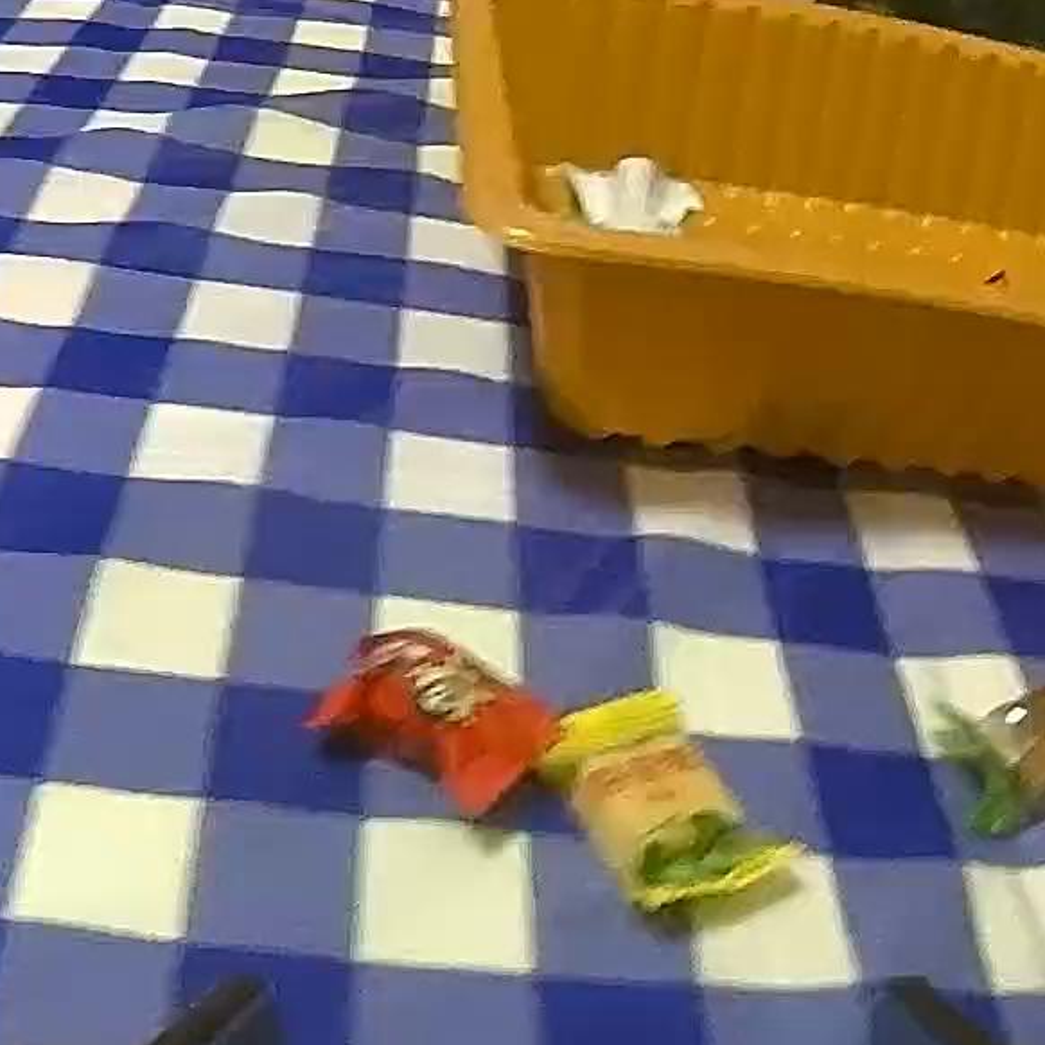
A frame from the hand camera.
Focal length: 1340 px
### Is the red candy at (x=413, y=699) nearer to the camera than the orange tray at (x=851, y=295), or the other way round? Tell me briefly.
Looks like the red candy.

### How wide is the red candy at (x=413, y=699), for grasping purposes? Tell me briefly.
About 0.022 m, judging by the image.

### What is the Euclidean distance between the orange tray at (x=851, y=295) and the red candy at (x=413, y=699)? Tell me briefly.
Somewhere around 0.132 m.

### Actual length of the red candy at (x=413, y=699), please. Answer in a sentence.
It comes to about 0.036 m.

